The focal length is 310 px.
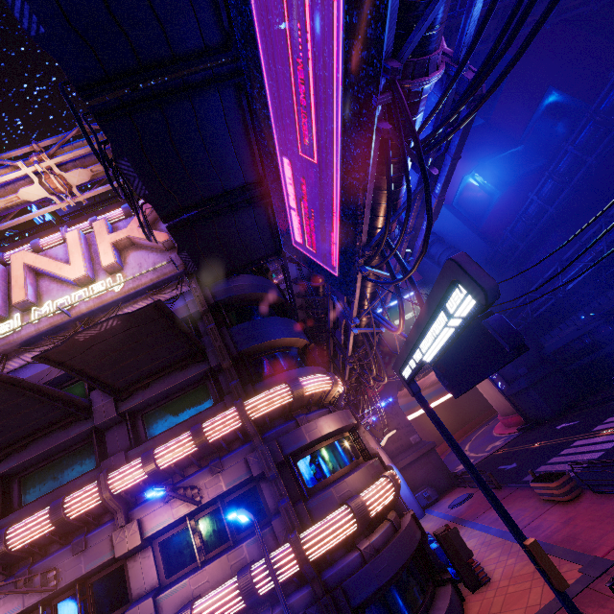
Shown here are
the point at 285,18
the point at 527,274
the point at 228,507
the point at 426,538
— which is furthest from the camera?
the point at 527,274

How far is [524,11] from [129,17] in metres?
8.05

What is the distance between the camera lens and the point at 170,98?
8.34 metres

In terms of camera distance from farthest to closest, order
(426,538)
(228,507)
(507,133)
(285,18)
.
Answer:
(507,133) → (426,538) → (228,507) → (285,18)

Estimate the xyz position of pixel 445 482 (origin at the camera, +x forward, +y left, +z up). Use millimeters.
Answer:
(28594, -12912, -16307)

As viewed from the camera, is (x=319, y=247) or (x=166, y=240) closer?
(x=319, y=247)

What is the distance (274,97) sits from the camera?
8039 millimetres

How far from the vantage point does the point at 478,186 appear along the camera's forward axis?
37000 millimetres

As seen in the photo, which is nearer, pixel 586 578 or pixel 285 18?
pixel 285 18

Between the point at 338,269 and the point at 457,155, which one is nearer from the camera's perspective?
the point at 457,155

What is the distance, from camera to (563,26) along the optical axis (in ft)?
96.5

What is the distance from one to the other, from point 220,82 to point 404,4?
5267mm

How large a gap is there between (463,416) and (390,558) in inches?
2687

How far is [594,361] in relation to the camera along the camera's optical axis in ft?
96.4

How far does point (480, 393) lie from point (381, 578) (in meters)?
75.2

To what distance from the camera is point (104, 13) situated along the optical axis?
269 inches

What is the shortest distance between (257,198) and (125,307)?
8461 mm

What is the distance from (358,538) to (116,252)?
52.4 feet

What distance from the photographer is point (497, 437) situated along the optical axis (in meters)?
40.1

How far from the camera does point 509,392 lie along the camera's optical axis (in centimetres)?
3503

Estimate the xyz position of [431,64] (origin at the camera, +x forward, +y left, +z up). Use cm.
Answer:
(614, -249, 485)

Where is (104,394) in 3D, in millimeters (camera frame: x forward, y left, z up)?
(12922, 8541, -3695)

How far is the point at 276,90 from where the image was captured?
7.82 m
